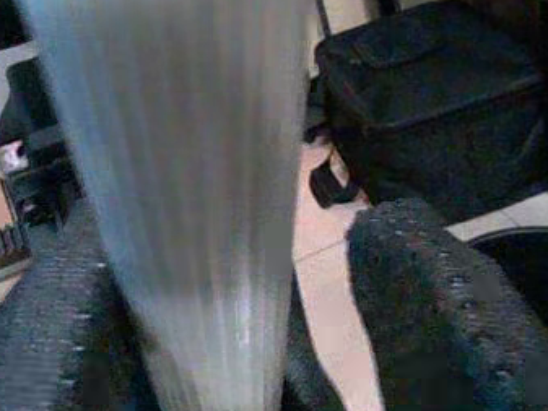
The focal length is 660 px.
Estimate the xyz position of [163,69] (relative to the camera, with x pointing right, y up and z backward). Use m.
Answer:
(-0.012, 0.015, -0.069)

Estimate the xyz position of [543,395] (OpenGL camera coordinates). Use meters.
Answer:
(0.025, -0.018, -0.065)

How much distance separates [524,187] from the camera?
3.947ft

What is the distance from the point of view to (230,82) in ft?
0.232

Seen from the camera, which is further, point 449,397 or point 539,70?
point 539,70

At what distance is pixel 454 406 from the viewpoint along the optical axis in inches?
2.91

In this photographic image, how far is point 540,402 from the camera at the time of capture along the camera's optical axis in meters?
0.065

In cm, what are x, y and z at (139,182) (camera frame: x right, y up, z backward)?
(-1.4, 0.2, -6.7)

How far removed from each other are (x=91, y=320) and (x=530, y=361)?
4.5 centimetres

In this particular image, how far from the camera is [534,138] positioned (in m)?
1.154

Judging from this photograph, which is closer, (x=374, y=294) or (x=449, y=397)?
(x=449, y=397)

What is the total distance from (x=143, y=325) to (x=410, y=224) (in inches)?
1.53

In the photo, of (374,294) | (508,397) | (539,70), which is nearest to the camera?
(508,397)

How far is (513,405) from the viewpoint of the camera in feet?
0.216

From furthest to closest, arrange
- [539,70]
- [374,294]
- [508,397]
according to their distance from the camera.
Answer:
[539,70], [374,294], [508,397]

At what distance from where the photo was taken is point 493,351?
2.72 inches

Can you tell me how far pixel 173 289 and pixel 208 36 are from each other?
0.029 metres

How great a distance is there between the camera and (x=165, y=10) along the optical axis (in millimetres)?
67

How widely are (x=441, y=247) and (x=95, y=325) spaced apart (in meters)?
0.045

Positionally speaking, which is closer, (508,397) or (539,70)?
(508,397)

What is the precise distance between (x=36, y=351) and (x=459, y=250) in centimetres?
5.4

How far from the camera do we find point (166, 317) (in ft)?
0.263

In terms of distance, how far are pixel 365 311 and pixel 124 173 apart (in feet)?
0.158
